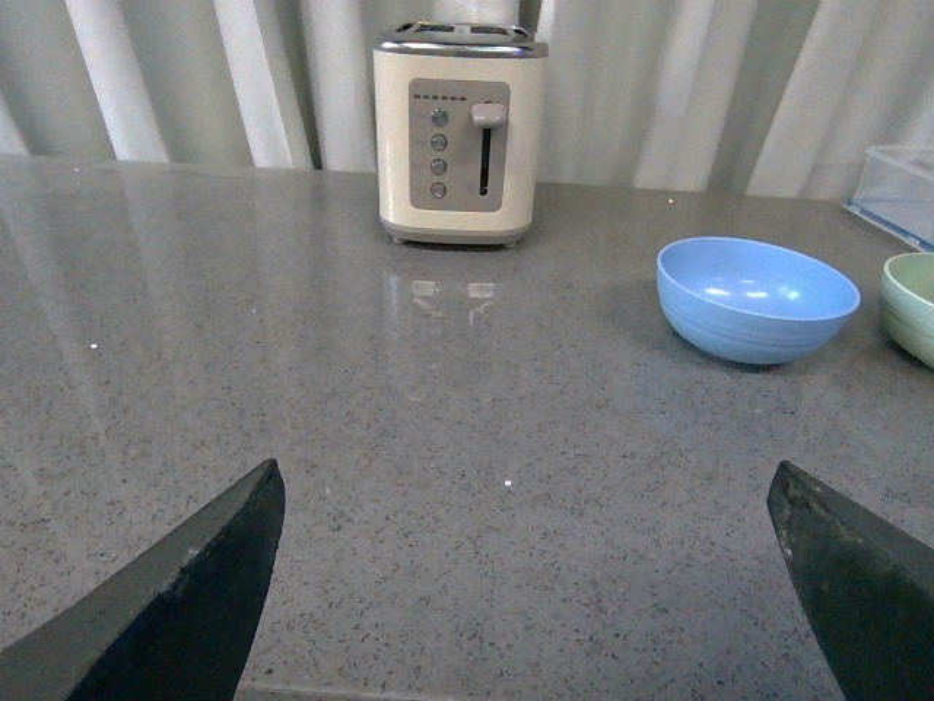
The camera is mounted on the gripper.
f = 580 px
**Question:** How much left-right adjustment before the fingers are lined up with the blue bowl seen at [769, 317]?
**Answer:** Right: 18.3 cm

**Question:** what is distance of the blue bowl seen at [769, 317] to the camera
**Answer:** Approximately 36.5 cm

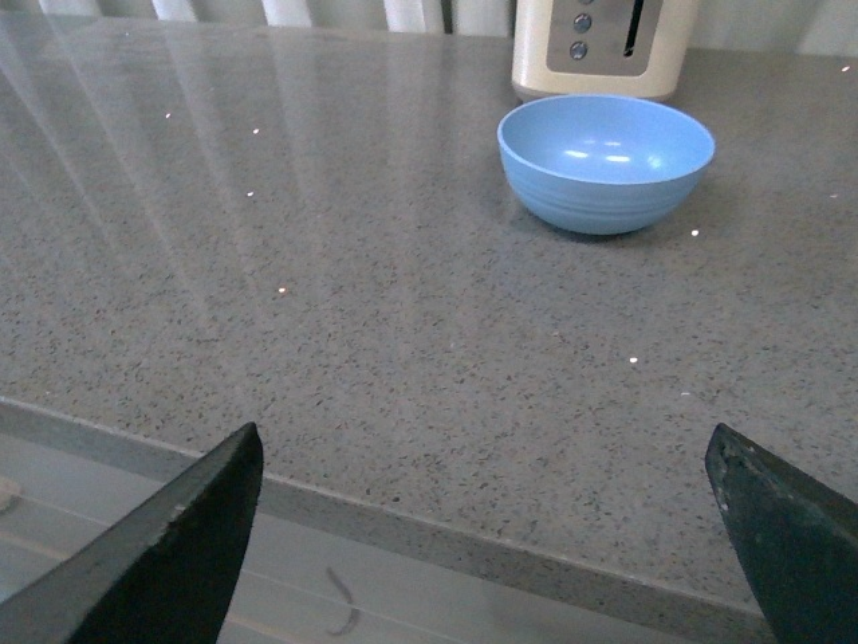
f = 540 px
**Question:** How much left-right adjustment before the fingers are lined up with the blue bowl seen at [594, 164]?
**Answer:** Right: 11.8 cm

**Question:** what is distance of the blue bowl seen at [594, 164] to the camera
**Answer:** Approximately 40.5 cm

